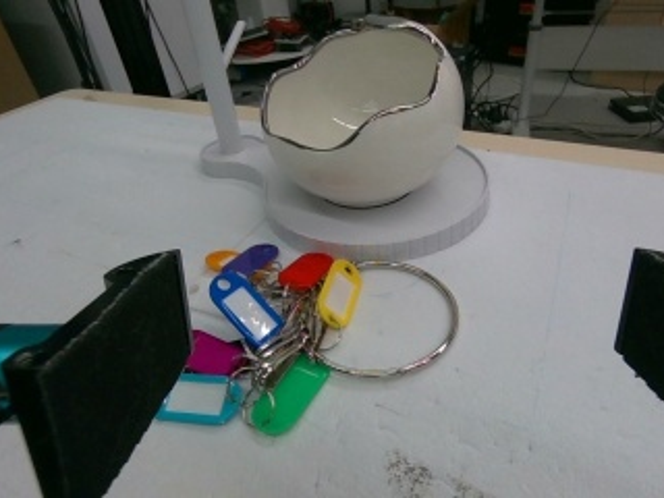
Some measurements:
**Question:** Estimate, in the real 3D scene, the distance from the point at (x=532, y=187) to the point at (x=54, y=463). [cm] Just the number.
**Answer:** 34.2

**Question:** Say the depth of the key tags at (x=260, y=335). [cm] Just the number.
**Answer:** 23.1

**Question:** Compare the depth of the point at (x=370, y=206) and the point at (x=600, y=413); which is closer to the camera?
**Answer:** point at (x=600, y=413)

